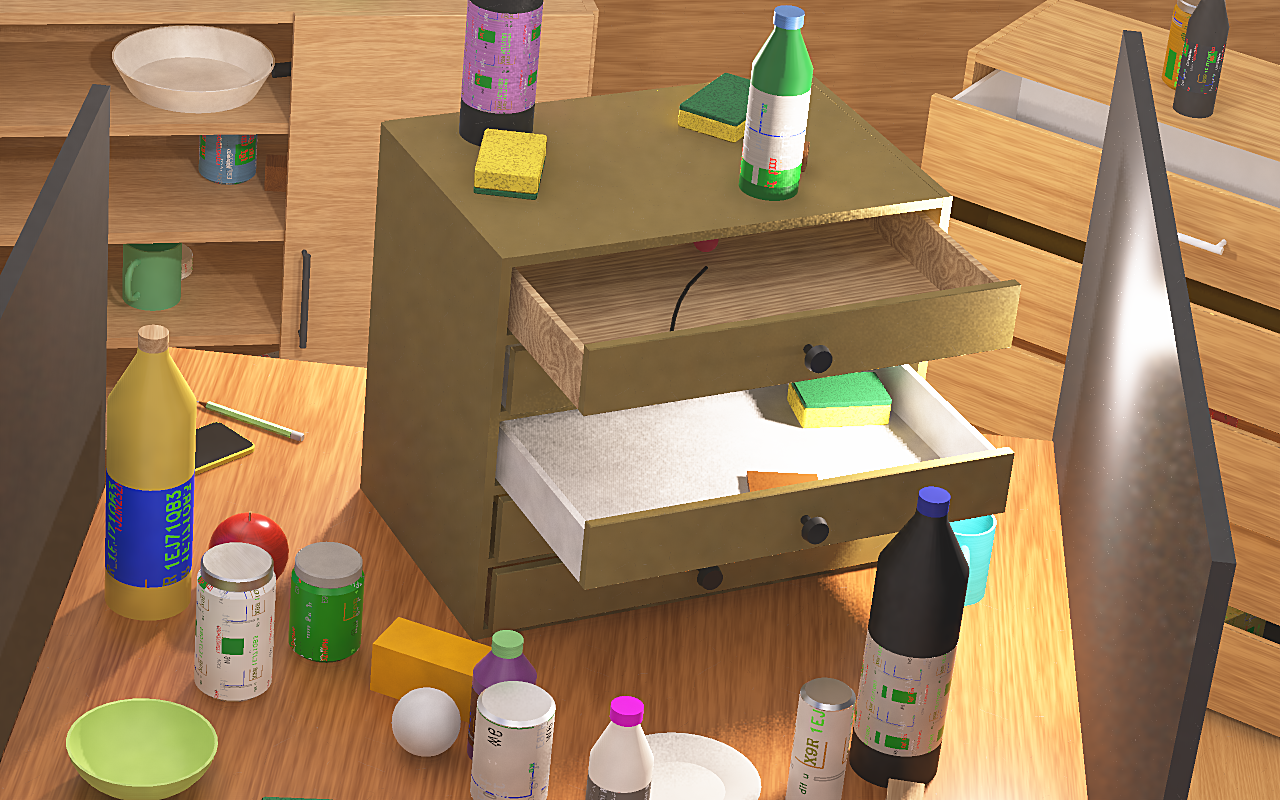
Distance of the bottle located at [910, 648] from the lens, in meters? Answer: 3.24m
which one closer to camera, the spot at pixel [112, 122] or the jar located at [326, 602]? Answer: the jar located at [326, 602]
At what distance from the camera does the can located at [512, 742] appear, in meters? Answer: 3.18m
